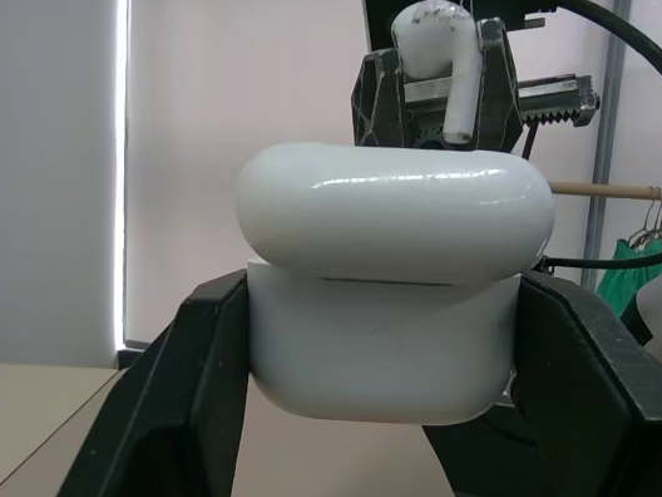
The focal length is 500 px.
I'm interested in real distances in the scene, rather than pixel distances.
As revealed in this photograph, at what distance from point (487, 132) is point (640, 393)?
10.1 cm

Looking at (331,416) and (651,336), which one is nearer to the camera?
(331,416)

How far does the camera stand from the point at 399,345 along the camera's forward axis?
0.291 ft

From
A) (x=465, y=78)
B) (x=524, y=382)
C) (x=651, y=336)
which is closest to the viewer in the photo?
(x=524, y=382)

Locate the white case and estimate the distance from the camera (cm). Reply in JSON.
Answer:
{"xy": [393, 290], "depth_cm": 8.8}

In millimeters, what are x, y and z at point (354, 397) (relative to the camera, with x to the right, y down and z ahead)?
(4, 27, 90)

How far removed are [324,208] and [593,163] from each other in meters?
1.039

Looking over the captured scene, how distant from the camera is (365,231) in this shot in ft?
0.247

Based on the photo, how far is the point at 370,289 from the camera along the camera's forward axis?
3.47 inches

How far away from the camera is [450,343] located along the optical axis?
0.088m

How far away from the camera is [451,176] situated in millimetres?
75

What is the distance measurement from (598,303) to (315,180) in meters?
0.049

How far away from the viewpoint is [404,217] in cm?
7.4

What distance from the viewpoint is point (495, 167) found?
0.249ft

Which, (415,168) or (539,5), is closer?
(415,168)

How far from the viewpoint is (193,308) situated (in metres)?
0.079

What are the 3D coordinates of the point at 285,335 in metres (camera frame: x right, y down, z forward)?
(-0.008, 0.016, 0.090)

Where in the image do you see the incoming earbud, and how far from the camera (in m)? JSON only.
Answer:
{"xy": [441, 50], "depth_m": 0.151}

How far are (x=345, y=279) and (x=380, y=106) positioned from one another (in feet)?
0.277
